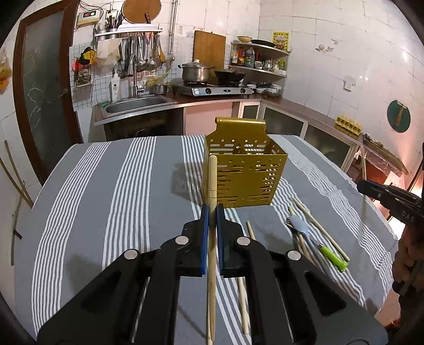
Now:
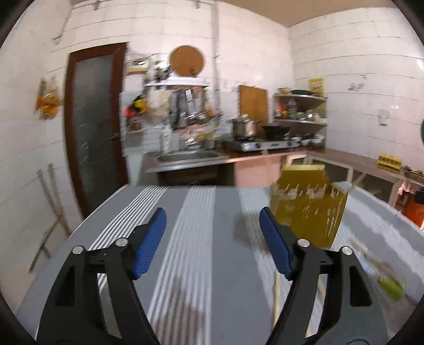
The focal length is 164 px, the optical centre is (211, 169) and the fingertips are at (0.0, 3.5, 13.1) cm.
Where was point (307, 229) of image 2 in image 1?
[243, 185]
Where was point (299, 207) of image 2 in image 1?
[235, 163]
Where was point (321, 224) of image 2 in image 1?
[258, 181]
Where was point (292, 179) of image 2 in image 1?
[227, 133]
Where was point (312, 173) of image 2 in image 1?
[252, 127]
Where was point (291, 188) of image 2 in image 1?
[226, 143]
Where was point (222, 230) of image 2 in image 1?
[161, 182]
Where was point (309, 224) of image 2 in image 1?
[245, 181]
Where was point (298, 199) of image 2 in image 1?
[234, 155]
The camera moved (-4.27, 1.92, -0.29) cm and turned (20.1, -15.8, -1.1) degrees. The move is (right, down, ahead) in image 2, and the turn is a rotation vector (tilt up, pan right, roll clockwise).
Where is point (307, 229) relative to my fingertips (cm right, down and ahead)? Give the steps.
Same point in image 1: (243, 185)
Lens distortion: too large to triangulate
Estimated depth ≈ 24.7 cm
Right of the camera ≈ 17.3 cm
Down from the camera ≈ 10.9 cm
From the fingertips = (right, down, depth) - fingertips = (17.3, 10.9, 24.7) - (0.0, 3.5, 13.1) = (17.3, 7.4, 11.6) cm
Is that point where the fingertips would close? no
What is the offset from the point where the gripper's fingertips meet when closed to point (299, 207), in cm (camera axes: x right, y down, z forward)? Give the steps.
Same point in image 1: (235, 163)
Lens distortion: too large to triangulate
Estimated depth ≈ 23.9 cm
Right of the camera ≈ 14.6 cm
Down from the camera ≈ 6.4 cm
From the fingertips = (right, down, depth) - fingertips = (14.6, 6.4, 23.9) - (0.0, 3.5, 13.1) = (14.6, 2.9, 10.8) cm
Is that point where the fingertips would close? no
